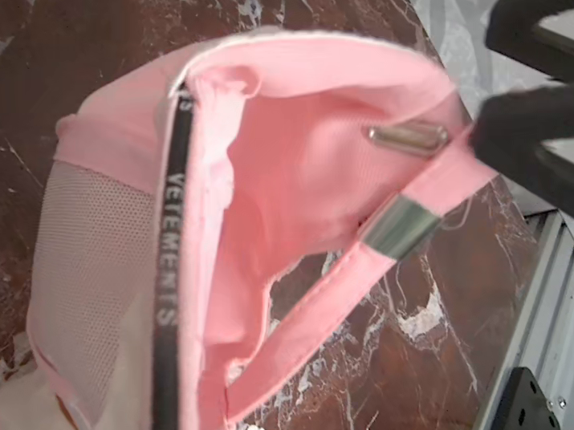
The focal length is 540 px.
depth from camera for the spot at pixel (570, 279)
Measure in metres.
0.643 m
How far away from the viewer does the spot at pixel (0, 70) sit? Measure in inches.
9.2 in
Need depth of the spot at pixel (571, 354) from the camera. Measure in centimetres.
59.9 cm
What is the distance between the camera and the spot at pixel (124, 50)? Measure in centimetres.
29.0 cm
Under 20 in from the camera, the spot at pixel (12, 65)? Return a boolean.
True
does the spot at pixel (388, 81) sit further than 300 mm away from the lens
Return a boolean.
False
